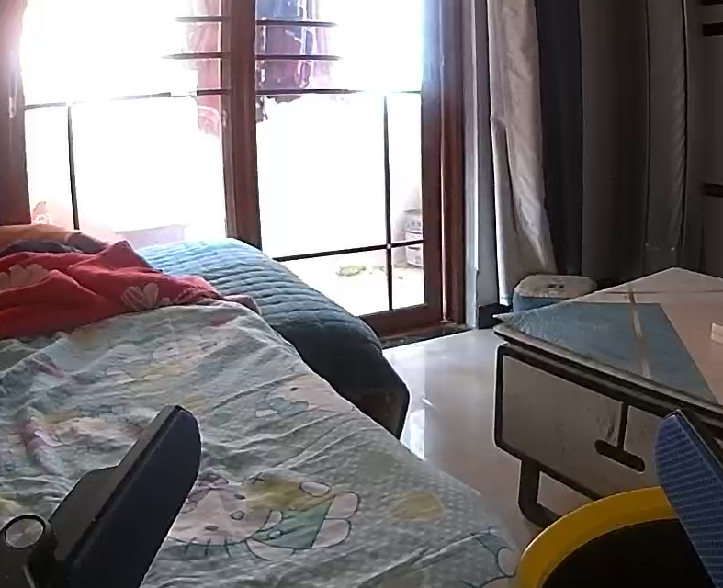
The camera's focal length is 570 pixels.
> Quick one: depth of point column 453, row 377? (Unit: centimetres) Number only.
189.8
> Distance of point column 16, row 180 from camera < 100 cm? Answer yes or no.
no
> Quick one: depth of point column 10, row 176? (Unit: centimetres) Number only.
152.4
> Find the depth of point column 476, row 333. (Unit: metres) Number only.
2.259
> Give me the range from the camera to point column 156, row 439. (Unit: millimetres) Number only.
95
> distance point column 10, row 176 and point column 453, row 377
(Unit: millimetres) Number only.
1621
